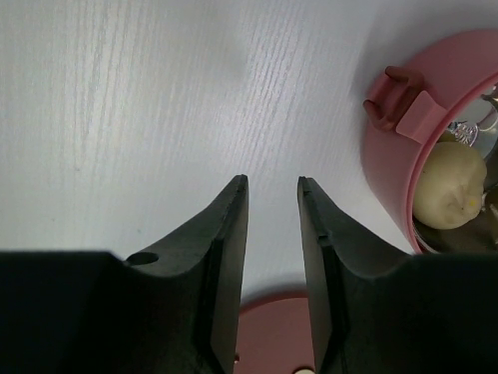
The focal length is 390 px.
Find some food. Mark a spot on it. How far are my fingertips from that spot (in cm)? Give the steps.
Where the fingertips would meet: at (275, 188), depth ≈ 14.9 cm
Food: at (449, 191), depth ≈ 23.6 cm
Forward = object depth - fingertip depth = 23.6 - 14.9 = 8.7 cm
Right of the fingertips ≈ 10.4 cm
Down from the fingertips ≈ 1.3 cm
Distance = √(forward² + right² + down²) = √(8.7² + 10.4² + 1.3²) = 13.6 cm
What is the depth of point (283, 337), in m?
0.312
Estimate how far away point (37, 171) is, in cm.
22.7
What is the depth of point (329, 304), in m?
0.072
